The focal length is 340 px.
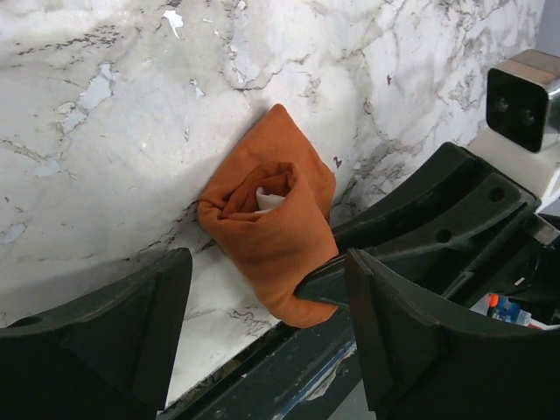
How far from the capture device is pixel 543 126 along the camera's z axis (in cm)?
17.3

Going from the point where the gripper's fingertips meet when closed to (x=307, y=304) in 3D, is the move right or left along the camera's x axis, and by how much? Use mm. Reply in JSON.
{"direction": "right", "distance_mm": 20}

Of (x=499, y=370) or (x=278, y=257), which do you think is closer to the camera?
(x=499, y=370)

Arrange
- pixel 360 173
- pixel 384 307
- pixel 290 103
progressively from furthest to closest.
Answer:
pixel 360 173, pixel 290 103, pixel 384 307

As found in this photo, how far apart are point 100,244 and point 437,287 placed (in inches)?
6.74

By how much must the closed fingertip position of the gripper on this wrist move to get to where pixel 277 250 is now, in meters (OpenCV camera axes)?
(0.004, -0.002, 0.011)

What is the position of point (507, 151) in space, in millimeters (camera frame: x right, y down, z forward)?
(130, -36, 197)

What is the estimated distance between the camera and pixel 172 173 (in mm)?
147

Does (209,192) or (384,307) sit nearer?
(384,307)

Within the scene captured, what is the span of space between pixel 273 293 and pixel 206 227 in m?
0.048

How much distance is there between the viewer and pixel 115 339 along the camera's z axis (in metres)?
0.082

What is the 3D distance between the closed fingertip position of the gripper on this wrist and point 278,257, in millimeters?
15

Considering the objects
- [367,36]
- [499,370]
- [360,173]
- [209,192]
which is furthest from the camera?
[360,173]

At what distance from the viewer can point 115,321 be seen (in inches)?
3.23

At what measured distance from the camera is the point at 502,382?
0.049m

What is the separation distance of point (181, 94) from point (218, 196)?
4.7 cm

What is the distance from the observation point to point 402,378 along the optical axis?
81mm

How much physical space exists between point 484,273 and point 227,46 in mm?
178

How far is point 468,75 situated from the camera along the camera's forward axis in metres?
0.362

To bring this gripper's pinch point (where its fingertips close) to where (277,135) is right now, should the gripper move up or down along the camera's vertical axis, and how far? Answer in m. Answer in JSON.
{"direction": "up", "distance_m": 0.058}

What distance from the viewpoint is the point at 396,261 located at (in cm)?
18.0

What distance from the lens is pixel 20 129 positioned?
0.346 feet

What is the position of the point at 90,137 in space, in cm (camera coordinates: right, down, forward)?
(-6.8, -2.7, 12.0)

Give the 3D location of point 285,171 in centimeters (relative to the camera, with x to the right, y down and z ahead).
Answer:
(0.1, -2.1, 16.9)

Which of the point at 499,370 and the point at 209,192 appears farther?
the point at 209,192

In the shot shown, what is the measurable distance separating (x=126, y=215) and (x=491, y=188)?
0.569 feet

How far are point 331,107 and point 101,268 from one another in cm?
15.4
